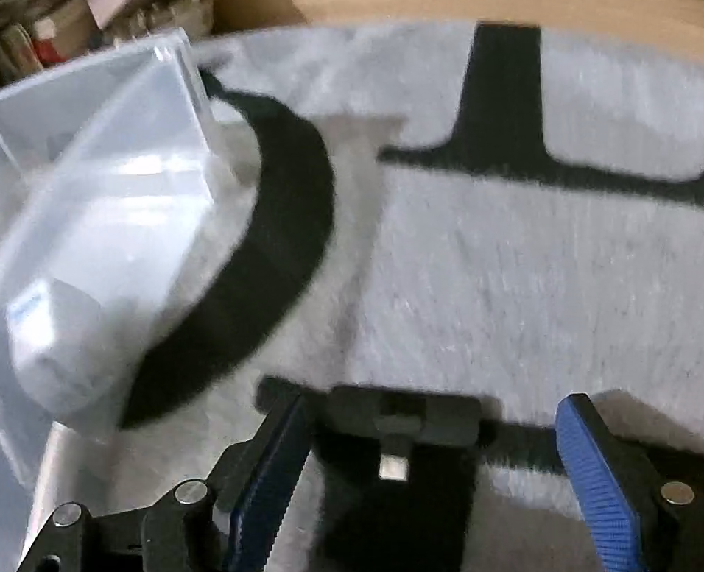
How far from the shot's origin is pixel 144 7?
0.264 m

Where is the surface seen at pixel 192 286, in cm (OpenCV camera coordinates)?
(-6.3, 0.0, 17.0)

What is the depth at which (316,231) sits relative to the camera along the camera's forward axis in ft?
0.573

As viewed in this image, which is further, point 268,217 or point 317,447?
point 268,217

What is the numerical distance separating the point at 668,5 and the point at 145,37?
36.3cm

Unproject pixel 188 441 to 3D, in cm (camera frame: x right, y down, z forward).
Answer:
(-5.4, 4.9, 13.4)

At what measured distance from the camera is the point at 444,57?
230mm

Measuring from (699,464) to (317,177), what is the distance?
179 mm

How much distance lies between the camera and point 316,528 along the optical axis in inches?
4.44

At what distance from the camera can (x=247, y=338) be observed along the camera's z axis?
6.00 inches

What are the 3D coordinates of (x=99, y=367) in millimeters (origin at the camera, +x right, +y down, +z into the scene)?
(-84, 26, 132)

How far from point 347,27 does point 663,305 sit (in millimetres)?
257

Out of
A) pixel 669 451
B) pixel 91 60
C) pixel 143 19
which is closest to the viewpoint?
pixel 669 451

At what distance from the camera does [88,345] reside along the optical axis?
12.9cm

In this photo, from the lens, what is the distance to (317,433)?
0.421ft

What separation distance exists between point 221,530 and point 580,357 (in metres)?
0.111

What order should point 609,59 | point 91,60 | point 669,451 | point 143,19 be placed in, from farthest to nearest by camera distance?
point 143,19 → point 609,59 → point 91,60 → point 669,451

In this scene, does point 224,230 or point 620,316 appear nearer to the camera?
point 620,316

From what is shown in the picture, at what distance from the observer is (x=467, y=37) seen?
0.784 feet

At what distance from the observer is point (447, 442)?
0.115 metres

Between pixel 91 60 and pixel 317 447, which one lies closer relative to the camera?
pixel 317 447

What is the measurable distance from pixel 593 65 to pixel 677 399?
0.187 meters

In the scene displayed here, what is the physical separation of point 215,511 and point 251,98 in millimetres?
225
